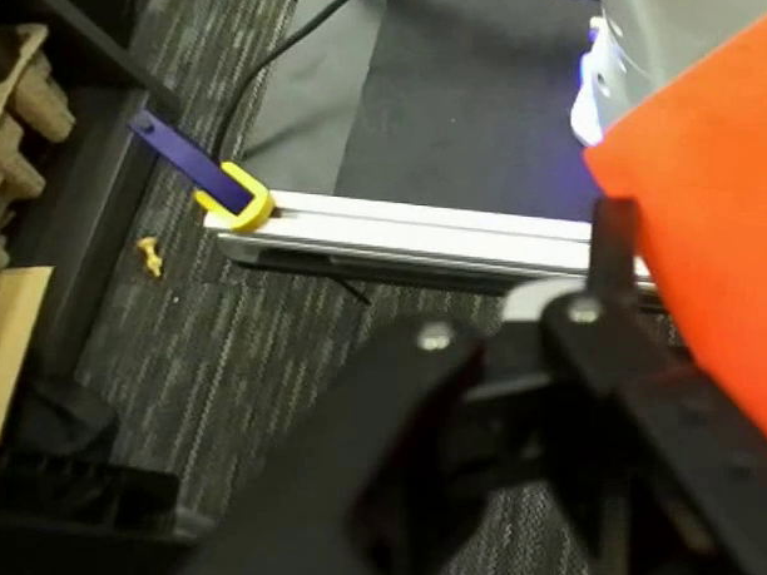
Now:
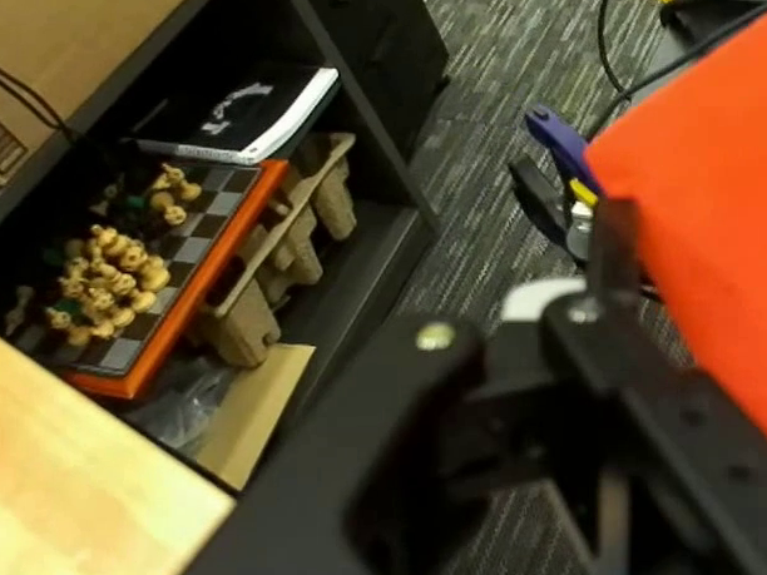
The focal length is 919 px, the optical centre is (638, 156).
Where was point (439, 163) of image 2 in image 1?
[167, 29]
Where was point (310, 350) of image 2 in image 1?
[47, 271]
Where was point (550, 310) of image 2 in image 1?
on the gripper
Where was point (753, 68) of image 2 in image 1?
moved
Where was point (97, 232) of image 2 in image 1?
out of view
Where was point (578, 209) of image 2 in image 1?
[216, 220]
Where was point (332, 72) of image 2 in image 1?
out of view
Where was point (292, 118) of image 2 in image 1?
out of view
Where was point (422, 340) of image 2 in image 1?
on the gripper
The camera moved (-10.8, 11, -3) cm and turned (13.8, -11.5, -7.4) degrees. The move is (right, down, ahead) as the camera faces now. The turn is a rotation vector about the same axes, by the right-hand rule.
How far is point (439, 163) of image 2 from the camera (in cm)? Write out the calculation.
In image 1: (167, 29)
Lens distortion: small
Without the rotation = (167, 29) rotated by (-13.8, 11.5, 7.4) degrees = (389, 209)
Disparity in x = 389 − 439 = -50 px
Pixels from centre = 389 − 638 = -249 px
Depth = (focal length × move right − pixels from centre × move ahead) ÷ disparity = (919 × (-10.8) − (-249) × (-3)) ÷ (-50) = (-9925.2 − 747) ÷ (-50) = -10672.2 ÷ (-50) = 213.4 cm
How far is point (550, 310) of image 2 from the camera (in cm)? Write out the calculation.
In image 1: it moves with the camera, so can't triangulate
Estimated depth ≈ 12.1 cm
